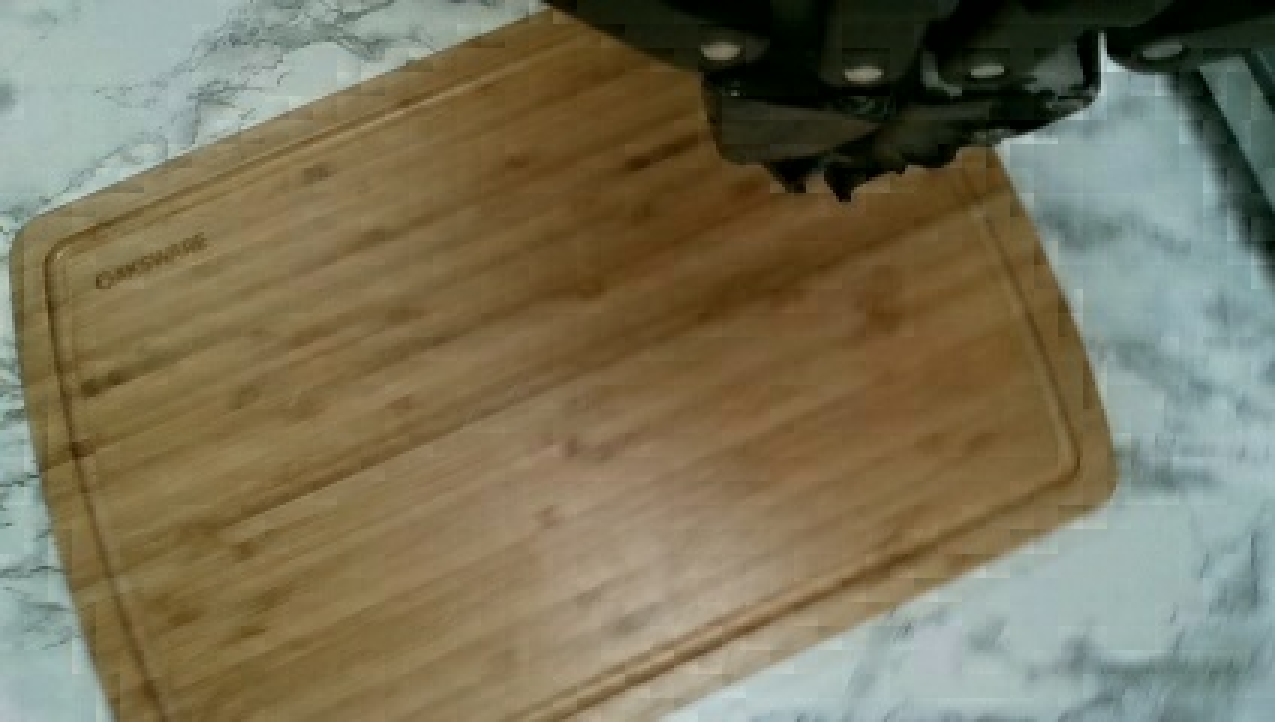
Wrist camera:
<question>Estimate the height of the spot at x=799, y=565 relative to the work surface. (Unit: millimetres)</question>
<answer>15</answer>
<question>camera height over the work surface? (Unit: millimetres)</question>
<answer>403</answer>
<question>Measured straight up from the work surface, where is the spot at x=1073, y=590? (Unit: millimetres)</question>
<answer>0</answer>
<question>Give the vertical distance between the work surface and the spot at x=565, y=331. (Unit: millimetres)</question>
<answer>18</answer>
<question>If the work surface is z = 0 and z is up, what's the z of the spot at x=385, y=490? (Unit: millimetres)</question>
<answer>16</answer>
